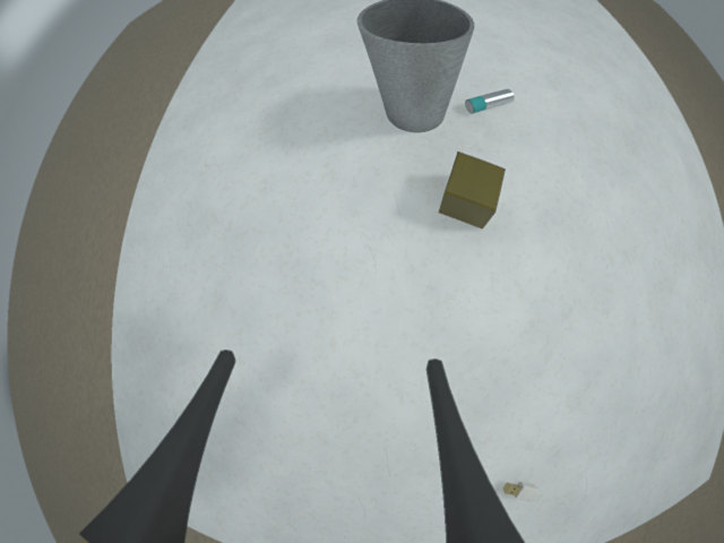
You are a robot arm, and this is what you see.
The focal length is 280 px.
The distance from the camera to the plug at (522,491) is 142 millimeters.
The estimated distance from the point at (580,120) to the plug at (522,491) is 343 millimeters.
Going straight from the block at (472,190) to the cup at (415,67) covers 86 millimeters.
From the lens, the point at (247,29) is about 301 millimeters away.
Measured from the camera, the block at (472,190) is 165 millimeters away.
In the real scene, the point at (247,29) and the battery at (489,101) are separated by 383 millimeters, point to point.
Between the battery at (489,101) and the cup at (415,67), the more distant from the lens is the battery.
The point at (304,389) and the point at (393,394) sit about 64 millimeters from each other.
